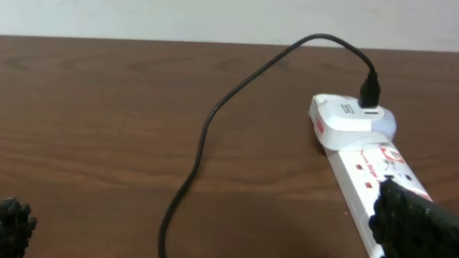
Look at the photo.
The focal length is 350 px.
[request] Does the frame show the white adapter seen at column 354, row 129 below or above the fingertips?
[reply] above
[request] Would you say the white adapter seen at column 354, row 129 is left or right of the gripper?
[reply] right
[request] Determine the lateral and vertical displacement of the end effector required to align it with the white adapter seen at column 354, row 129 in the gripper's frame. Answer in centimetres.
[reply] right by 15.1; down by 9.0
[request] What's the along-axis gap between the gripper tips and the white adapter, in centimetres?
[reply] 20.9
